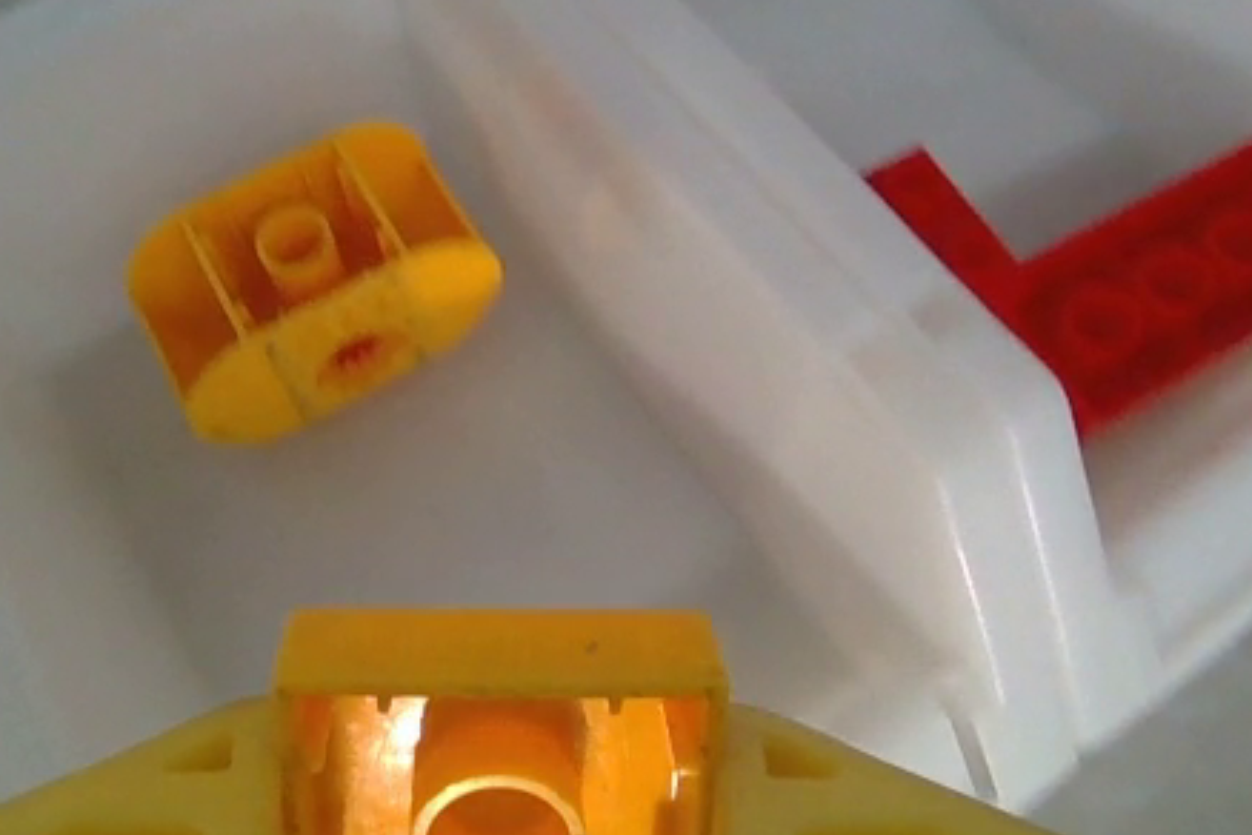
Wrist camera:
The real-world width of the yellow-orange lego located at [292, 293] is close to 2.4 inches.
